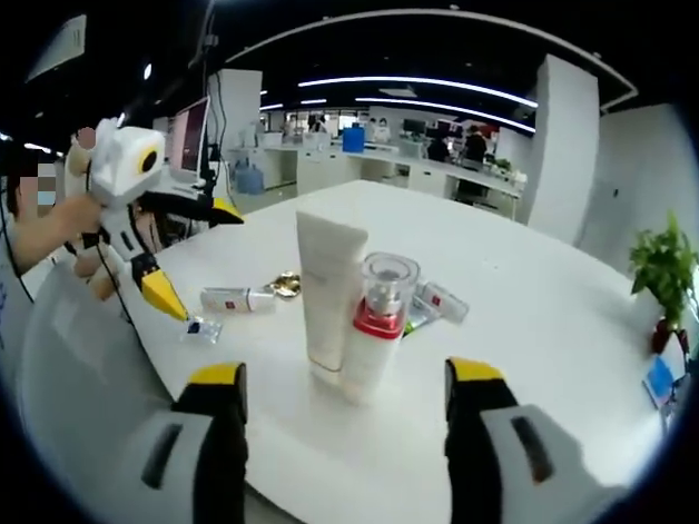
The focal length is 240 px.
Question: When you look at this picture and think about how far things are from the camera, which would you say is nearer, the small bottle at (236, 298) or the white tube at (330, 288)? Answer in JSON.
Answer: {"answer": "white tube"}

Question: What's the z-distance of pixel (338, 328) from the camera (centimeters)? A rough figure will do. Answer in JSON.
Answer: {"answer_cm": 19}

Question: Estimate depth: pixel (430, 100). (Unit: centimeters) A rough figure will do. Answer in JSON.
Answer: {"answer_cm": 425}

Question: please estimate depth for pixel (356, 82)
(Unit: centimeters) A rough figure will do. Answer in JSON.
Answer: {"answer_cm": 428}

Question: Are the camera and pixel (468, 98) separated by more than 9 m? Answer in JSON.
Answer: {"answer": false}

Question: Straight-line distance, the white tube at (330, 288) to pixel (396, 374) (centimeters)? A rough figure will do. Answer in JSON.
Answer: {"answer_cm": 16}

